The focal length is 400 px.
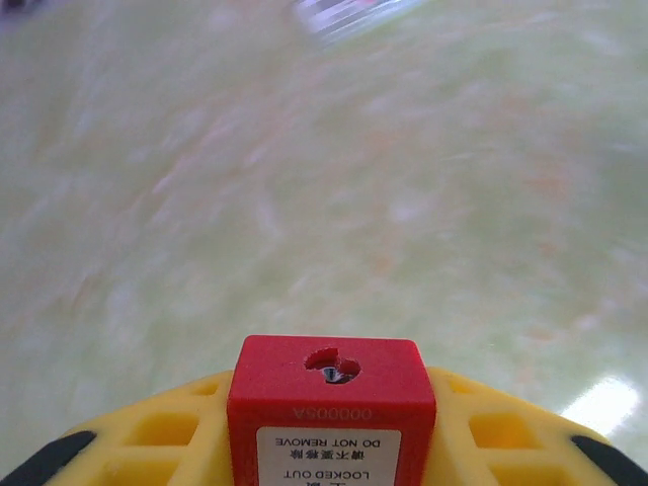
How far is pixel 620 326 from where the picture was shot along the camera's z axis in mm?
278

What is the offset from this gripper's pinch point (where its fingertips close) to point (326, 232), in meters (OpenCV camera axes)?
(0.001, -0.037, 0.193)

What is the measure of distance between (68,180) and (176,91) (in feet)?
0.346

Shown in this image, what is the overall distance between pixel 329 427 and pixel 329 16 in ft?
1.081

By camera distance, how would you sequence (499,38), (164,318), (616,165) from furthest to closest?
(499,38) → (616,165) → (164,318)

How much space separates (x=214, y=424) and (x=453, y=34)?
359mm

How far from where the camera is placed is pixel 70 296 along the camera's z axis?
272 millimetres

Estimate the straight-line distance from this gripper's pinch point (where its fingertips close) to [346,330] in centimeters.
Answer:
18.0

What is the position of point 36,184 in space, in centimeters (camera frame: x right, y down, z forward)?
(-21.2, -4.3, 29.1)

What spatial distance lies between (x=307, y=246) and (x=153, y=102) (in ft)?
0.549

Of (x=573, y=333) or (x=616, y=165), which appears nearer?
(x=573, y=333)

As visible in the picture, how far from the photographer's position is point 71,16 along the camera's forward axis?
0.327 m

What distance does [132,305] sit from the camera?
272mm

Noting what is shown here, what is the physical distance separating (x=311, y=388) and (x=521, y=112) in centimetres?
32.0

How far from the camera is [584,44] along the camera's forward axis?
0.334 metres

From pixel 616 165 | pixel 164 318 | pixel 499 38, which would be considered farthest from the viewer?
pixel 499 38

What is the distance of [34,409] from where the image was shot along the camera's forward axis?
0.254 metres

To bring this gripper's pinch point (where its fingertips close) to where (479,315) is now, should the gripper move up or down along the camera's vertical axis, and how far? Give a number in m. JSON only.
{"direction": "down", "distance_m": 0.021}

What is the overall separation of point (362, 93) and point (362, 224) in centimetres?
10.9

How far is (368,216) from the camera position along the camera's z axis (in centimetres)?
29.2

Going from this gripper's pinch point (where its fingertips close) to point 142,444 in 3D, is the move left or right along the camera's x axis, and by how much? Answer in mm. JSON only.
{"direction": "left", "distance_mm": 32}

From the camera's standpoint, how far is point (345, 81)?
319mm

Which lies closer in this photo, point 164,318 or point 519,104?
point 164,318

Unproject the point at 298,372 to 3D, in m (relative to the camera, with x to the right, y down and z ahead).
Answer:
(-0.005, 0.025, 0.077)

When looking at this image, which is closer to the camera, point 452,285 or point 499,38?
point 452,285

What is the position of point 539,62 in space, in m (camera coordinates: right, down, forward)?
(0.179, -0.150, 0.329)

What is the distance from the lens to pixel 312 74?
0.319m
